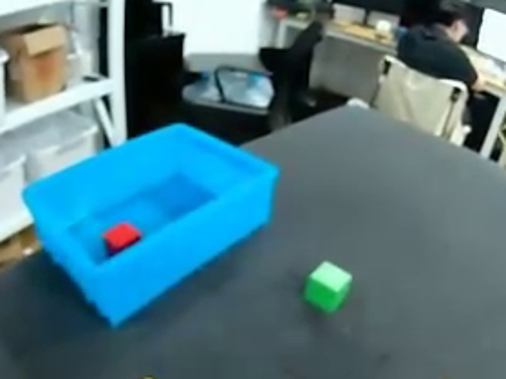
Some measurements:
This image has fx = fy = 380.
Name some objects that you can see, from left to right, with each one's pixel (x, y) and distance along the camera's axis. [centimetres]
white plastic bin: [53, 145]; 123.7 cm
red cube: [118, 239]; 34.0 cm
blue plastic bin: [192, 195]; 46.2 cm
green cube: [327, 287]; 34.0 cm
beige chair: [436, 107]; 169.1 cm

